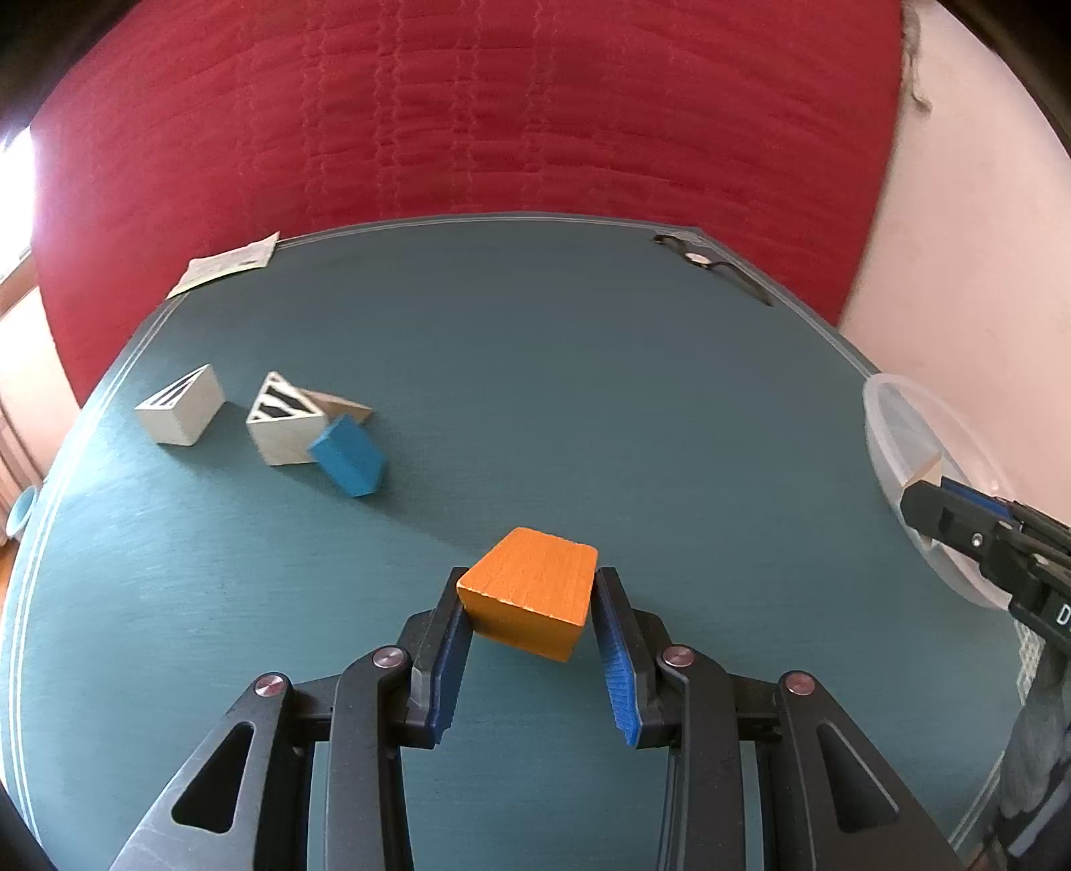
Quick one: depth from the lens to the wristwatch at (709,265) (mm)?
Looks like 415 millimeters.
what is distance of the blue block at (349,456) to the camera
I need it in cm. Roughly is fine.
About 16 centimeters.
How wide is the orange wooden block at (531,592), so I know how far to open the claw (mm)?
I'd say 30 millimeters.
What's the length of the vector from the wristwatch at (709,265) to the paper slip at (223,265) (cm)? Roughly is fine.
About 59 centimeters apart.
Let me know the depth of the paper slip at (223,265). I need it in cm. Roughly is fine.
35 centimeters, roughly.
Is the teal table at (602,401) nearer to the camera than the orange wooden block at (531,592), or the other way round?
The orange wooden block, by the look of it.
